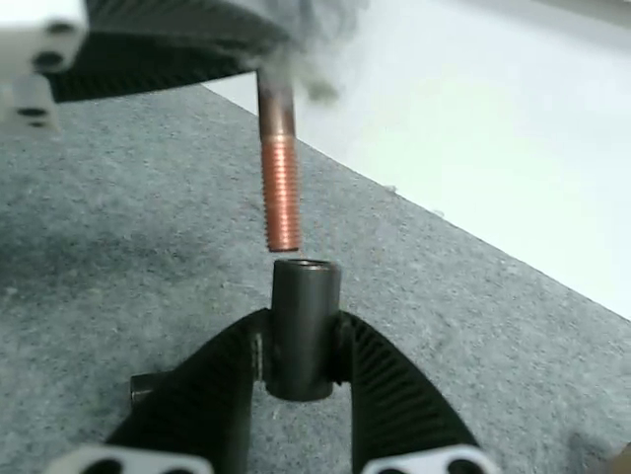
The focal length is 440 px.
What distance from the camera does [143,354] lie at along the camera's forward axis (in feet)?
0.797

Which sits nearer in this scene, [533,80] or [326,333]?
[326,333]

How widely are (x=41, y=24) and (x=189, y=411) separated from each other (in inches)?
3.55

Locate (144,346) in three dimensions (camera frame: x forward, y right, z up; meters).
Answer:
(0.247, -0.102, -0.060)

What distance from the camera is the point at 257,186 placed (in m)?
0.437

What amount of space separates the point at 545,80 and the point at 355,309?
274 mm

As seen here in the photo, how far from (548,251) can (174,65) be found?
0.418 m

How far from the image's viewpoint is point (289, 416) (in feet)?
0.770

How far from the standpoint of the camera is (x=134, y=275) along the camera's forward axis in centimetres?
29.0

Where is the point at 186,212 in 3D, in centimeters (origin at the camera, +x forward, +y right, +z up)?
(36.7, -11.6, 2.0)

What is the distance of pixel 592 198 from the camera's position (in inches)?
15.97

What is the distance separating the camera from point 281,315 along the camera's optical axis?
0.122m

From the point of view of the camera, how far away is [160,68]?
0.115 metres

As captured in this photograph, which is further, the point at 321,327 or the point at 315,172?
the point at 315,172

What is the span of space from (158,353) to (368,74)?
37.9 cm

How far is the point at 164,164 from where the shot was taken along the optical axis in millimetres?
423

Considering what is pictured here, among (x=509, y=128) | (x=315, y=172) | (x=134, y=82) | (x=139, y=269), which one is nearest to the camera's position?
(x=134, y=82)

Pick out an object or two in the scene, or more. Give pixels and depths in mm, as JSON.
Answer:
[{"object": "sleeve", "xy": [305, 287], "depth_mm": 120}]
